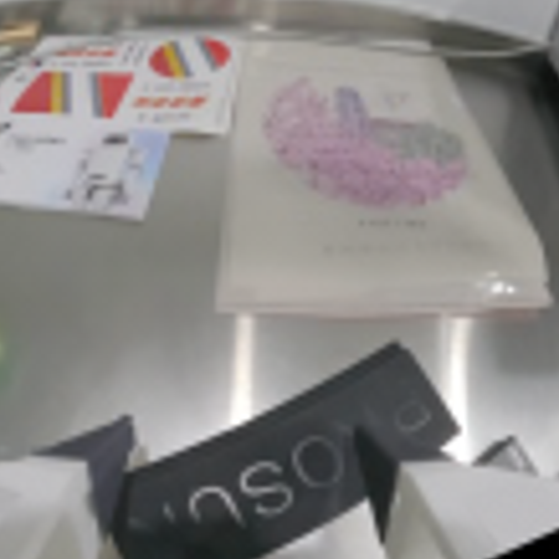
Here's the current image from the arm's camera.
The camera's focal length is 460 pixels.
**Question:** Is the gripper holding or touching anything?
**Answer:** It seems to have a dark box with pale lettering between its jaws, though it's hard to tell if the grip is firm.

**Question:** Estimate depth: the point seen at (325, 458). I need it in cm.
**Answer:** From the viewpoint of this photo, the point seen at (325, 458) is 17.6 cm away.

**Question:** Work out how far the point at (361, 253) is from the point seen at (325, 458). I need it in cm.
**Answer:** The distance of the point at (361, 253) from the point seen at (325, 458) is about 13.3 cm.

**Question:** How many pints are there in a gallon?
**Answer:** Eight pints

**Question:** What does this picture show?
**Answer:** A blurry view of a shiny metal surface with a clear-wrapped white packet bearing a round pink design, some printed cards or stickers, and a dark box with pale lettering near the gripper.

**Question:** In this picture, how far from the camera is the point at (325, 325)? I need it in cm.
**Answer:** Measured from the camera, the point at (325, 325) is 24.5 cm away.

